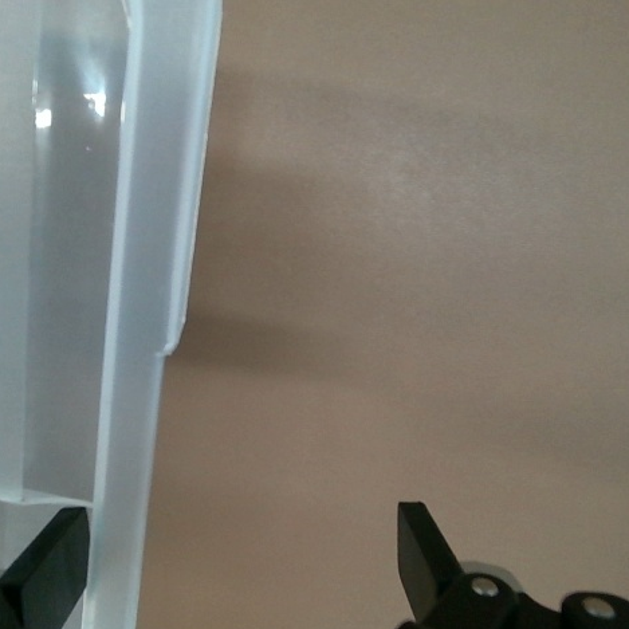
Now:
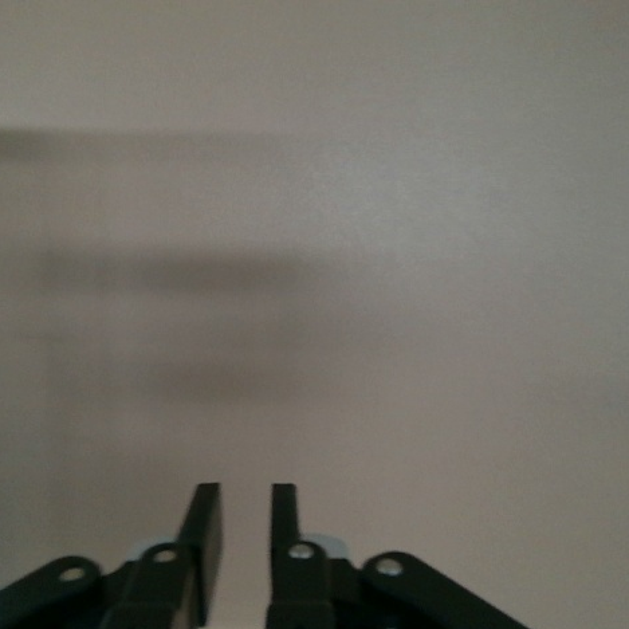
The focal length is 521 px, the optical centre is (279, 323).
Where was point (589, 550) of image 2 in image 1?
out of view
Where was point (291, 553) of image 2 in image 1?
on the gripper
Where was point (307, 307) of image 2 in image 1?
[561, 369]
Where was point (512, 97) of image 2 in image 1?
out of view
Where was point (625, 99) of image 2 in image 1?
out of view
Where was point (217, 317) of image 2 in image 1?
[442, 365]
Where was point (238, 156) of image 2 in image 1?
[523, 156]
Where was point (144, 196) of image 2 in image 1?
[380, 191]
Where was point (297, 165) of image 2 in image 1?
[600, 182]
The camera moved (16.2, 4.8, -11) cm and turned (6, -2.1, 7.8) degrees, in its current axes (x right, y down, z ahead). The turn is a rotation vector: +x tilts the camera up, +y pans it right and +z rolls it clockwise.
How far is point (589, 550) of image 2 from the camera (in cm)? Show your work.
Match in image 1: out of view, so can't triangulate
Depth ~ 43.1 cm
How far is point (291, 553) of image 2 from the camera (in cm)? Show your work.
Match in image 1: it moves with the camera, so can't triangulate
Depth ~ 11.7 cm
